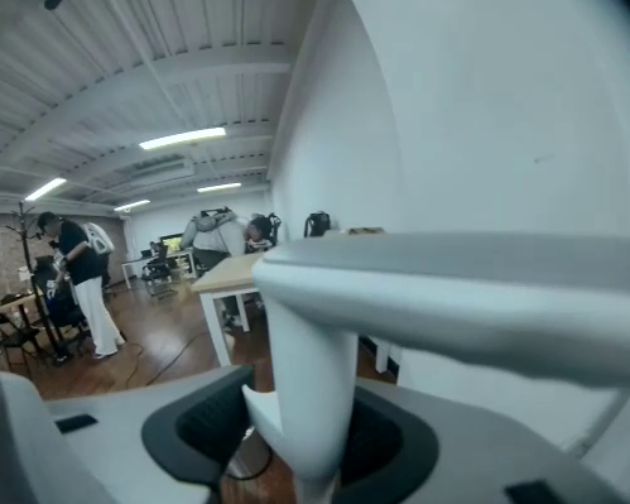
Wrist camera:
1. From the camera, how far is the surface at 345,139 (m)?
approx. 1.27 metres
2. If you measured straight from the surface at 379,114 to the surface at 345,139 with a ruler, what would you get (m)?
approx. 0.41 metres
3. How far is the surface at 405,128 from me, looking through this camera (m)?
approx. 0.50 metres
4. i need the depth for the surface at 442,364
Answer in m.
approx. 0.46 metres
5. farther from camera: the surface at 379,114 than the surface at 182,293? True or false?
false
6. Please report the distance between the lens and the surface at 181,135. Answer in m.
approx. 2.01 metres
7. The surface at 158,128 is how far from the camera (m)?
approx. 2.34 metres
